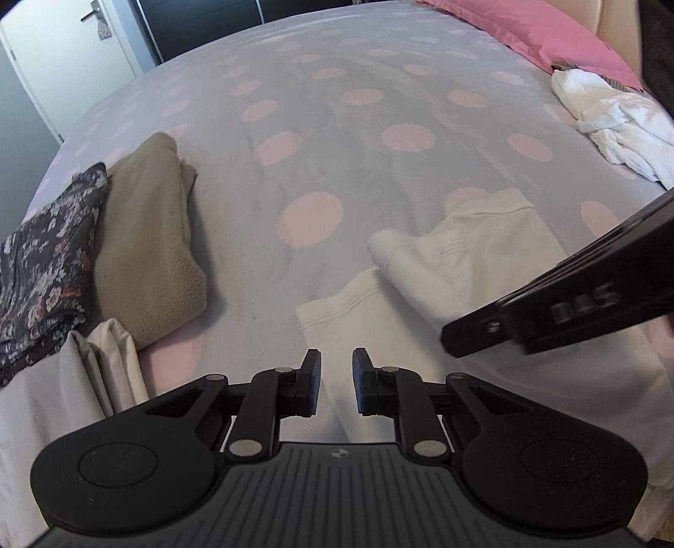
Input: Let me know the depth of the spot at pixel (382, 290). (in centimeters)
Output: around 26.6 cm
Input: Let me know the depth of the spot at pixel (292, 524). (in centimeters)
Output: around 4.0 cm
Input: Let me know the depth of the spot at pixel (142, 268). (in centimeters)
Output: around 24.6 cm
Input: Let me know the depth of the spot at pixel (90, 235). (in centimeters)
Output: around 25.2 cm
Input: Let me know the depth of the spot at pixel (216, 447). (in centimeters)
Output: around 7.0 cm
